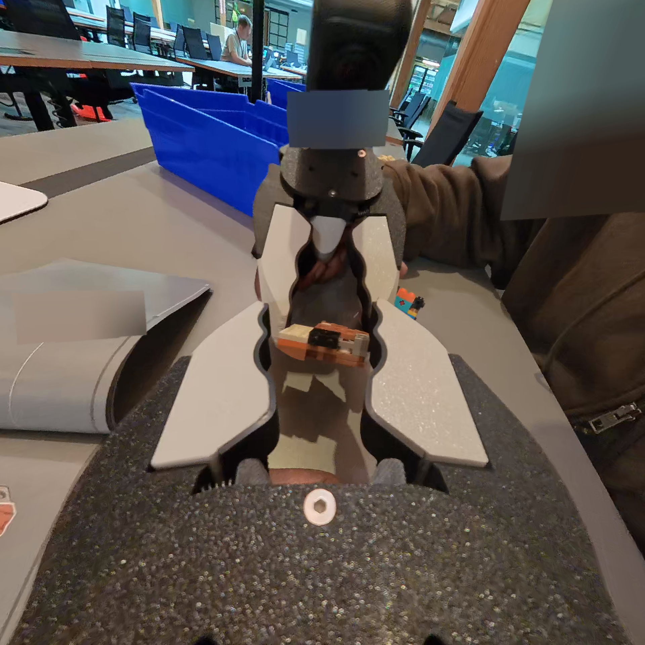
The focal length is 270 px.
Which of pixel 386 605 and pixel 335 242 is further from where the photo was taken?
pixel 335 242

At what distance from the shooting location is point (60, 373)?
130mm

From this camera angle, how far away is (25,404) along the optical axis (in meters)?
0.13

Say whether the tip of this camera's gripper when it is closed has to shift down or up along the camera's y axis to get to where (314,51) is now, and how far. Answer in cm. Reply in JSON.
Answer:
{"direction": "up", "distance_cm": 11.8}

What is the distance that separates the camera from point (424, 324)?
288 millimetres

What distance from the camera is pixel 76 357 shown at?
134 millimetres

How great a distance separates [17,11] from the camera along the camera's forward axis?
182.1 cm

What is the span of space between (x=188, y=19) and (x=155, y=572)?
7.75 m

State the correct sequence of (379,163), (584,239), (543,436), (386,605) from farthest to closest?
1. (584,239)
2. (543,436)
3. (379,163)
4. (386,605)

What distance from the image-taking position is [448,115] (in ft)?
3.41

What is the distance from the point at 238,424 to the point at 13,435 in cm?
15.1

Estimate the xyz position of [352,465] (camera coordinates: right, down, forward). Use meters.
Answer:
(0.019, 0.089, 0.169)

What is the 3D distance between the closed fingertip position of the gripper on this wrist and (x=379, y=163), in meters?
0.12

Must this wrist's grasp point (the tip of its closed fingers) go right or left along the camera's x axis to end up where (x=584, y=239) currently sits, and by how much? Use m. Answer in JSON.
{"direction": "right", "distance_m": 0.256}

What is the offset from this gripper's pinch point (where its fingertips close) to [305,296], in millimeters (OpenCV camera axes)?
(-17, -18, 139)

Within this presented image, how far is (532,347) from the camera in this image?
0.30 m

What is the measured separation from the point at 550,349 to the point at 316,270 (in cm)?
25.1

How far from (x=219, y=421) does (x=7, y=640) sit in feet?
0.40

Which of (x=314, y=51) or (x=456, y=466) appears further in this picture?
(x=314, y=51)

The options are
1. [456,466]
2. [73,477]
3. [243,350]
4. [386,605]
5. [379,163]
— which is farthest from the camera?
[379,163]

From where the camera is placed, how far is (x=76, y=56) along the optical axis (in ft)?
5.14

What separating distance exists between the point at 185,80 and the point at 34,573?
522.9 centimetres

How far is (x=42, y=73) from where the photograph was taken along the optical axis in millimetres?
1374

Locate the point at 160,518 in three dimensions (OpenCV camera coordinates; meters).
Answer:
(-0.029, 0.035, 0.049)

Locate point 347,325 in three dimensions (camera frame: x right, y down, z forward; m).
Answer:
(0.025, 0.002, 0.265)

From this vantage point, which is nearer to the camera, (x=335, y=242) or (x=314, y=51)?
(x=314, y=51)

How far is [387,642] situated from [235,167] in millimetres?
409
